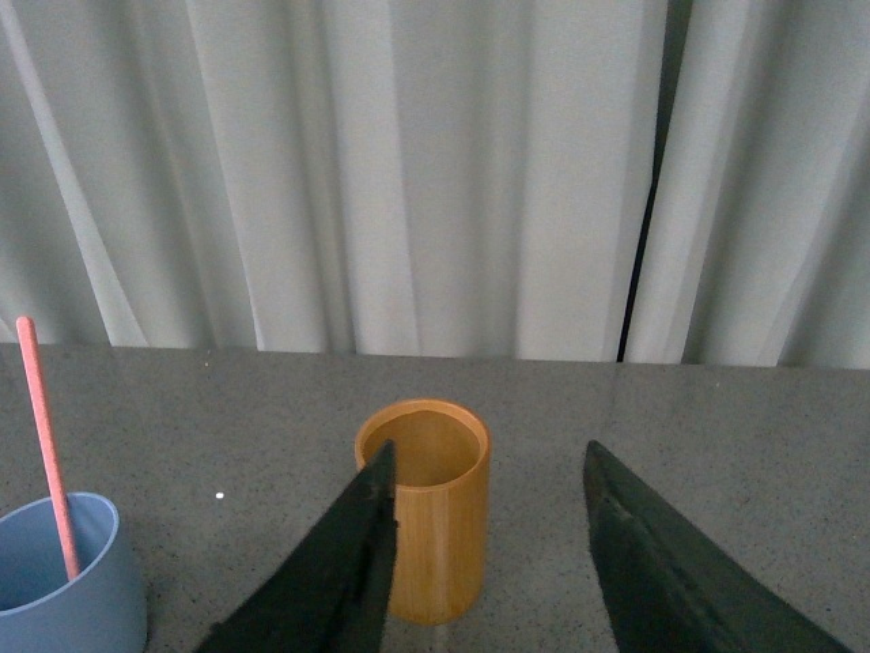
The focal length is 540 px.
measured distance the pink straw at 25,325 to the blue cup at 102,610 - 16 cm
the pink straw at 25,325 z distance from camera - 30 cm
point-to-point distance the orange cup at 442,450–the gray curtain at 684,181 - 36 cm
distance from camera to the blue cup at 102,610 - 29 cm
